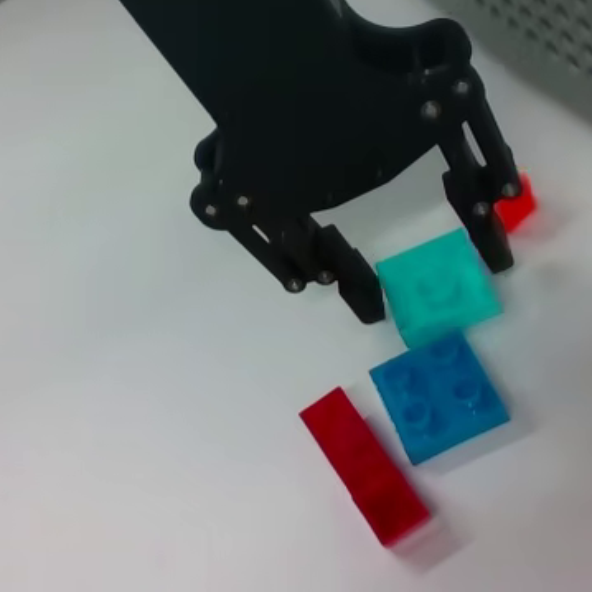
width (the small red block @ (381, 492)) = 1.4 cm
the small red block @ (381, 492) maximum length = 4.9 cm
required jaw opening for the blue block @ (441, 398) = 3.0 cm
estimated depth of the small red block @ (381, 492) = 28.4 cm
